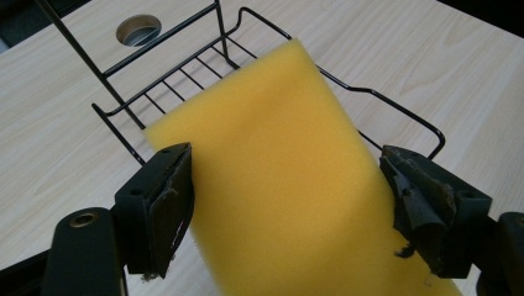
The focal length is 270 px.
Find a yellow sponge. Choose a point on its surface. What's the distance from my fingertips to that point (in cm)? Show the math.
Where the fingertips would meet: at (284, 165), depth ~ 11.4 cm
Yellow sponge: at (297, 237), depth ~ 8.9 cm
Forward = object depth - fingertip depth = 8.9 - 11.4 = -2.5 cm
Right of the fingertips ~ 0.2 cm
Down from the fingertips ~ 2.2 cm
Distance = sqrt(forward**2 + right**2 + down**2) = sqrt((-2.5)**2 + 0.2**2 + 2.2**2) = 3.3 cm
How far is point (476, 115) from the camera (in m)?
0.236
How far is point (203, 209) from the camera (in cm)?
9.5
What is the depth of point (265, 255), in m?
0.089
